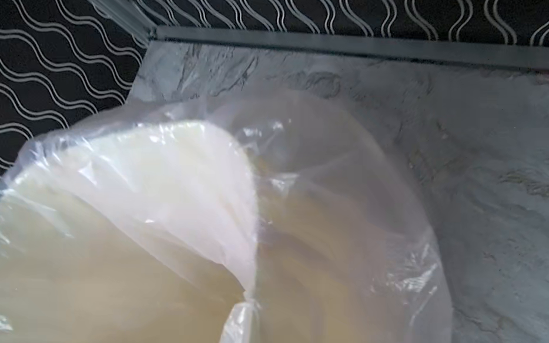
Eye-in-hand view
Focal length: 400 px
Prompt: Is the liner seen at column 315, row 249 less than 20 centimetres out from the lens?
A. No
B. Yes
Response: B

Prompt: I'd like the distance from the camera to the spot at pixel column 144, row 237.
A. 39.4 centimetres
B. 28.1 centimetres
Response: B

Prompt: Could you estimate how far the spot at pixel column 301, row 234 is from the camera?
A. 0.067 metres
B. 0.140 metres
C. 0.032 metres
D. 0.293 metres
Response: B

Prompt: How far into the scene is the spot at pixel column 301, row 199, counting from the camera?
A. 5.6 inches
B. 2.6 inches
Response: A

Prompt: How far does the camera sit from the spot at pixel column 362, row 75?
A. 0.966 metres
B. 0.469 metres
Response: B

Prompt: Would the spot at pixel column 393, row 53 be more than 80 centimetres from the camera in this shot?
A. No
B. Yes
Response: A

